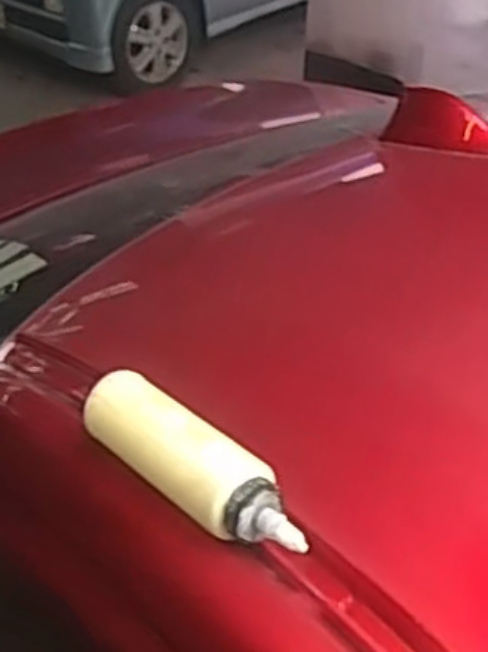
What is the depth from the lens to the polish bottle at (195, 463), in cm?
59.1
